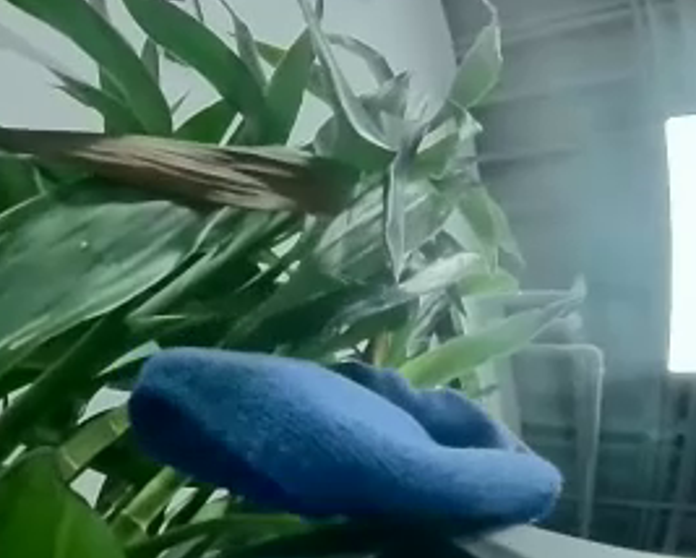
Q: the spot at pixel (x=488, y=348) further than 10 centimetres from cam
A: yep
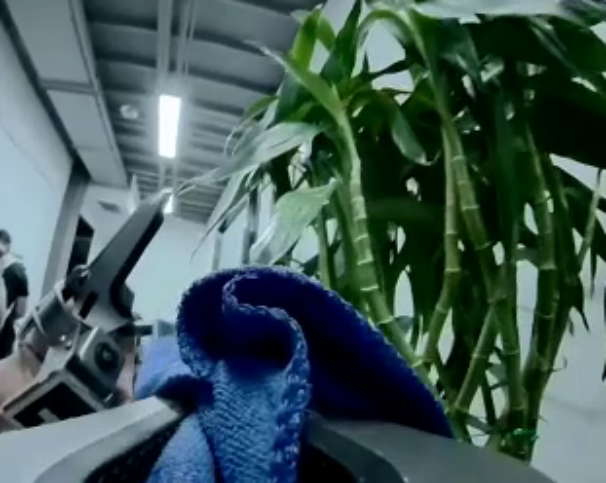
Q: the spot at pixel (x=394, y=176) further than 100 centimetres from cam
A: nope
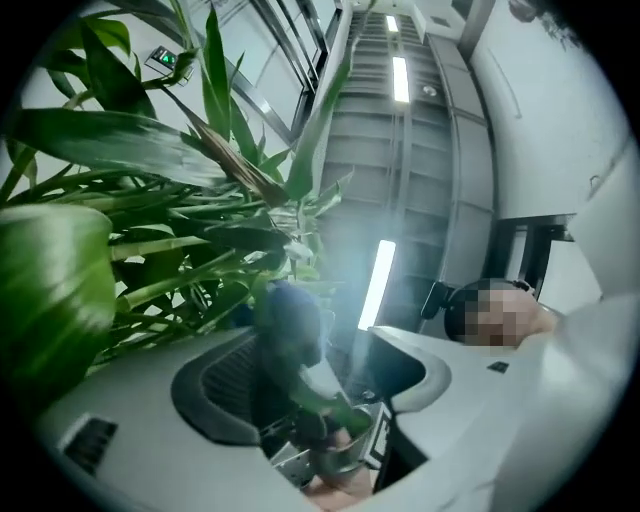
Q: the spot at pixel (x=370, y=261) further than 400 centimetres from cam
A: nope
